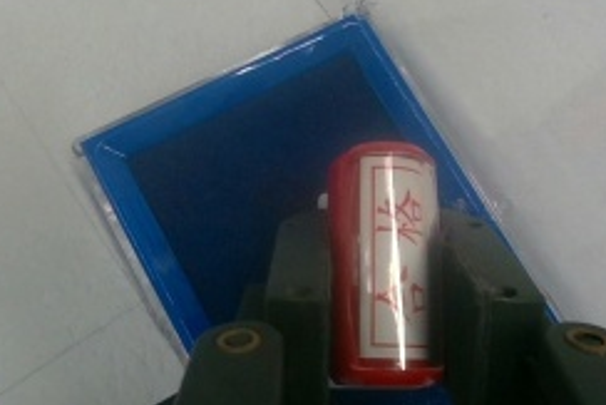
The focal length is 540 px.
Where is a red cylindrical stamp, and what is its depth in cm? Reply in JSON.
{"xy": [381, 175], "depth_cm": 9.7}
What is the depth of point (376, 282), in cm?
9.2
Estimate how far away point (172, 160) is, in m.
0.14
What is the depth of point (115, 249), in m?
0.14
